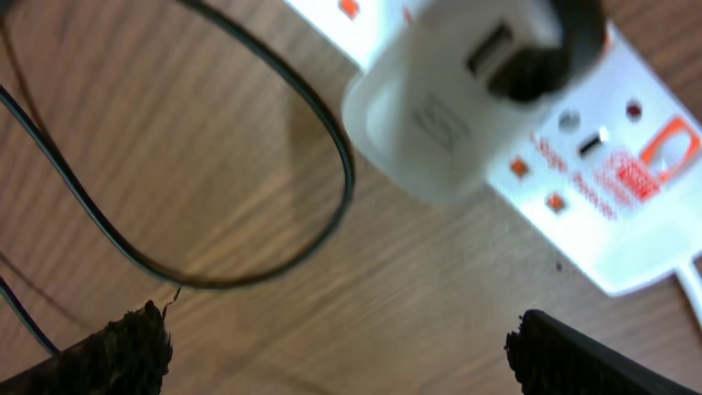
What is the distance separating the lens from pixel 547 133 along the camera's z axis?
0.418 ft

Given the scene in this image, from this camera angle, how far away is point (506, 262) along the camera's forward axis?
184 millimetres

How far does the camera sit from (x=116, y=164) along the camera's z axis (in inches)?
7.36

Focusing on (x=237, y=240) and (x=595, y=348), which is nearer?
(x=595, y=348)

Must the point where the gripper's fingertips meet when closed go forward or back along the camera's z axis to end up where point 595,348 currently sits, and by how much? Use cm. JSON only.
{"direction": "back", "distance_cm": 2.4}

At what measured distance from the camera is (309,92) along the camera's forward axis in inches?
6.18

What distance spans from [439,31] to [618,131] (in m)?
0.082

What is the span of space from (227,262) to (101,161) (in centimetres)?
8.6

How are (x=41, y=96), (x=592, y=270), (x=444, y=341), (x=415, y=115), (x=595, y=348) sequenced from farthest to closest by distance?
(x=444, y=341)
(x=41, y=96)
(x=592, y=270)
(x=415, y=115)
(x=595, y=348)

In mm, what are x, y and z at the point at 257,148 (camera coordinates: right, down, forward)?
(-44, -23, 173)

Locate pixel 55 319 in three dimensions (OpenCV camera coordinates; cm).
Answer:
(-21.0, 8.9, 25.3)

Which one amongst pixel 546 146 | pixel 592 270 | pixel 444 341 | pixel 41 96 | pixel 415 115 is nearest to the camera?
pixel 415 115

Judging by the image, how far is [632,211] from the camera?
0.136 m

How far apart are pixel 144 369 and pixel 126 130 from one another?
13.5cm

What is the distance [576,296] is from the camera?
0.615ft

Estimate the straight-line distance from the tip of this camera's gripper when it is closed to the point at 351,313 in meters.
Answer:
0.125

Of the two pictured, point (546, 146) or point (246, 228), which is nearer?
point (546, 146)

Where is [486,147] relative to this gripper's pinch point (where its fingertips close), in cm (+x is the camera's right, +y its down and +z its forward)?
(4.1, -4.9, 0.9)

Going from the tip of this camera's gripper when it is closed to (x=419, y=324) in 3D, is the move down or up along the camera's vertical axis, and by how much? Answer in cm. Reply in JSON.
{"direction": "down", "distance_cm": 4.1}

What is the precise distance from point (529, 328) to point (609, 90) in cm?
8.7

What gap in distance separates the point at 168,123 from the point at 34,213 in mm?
115

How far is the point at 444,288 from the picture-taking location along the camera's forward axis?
0.197 meters

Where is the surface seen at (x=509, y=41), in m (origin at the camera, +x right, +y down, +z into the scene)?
(0.040, -0.039, 0.089)

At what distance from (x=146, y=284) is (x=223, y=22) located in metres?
0.169

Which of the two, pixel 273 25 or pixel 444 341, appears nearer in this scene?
pixel 273 25

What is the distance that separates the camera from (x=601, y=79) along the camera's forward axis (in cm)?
11.9

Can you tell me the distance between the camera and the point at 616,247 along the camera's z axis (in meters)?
0.144
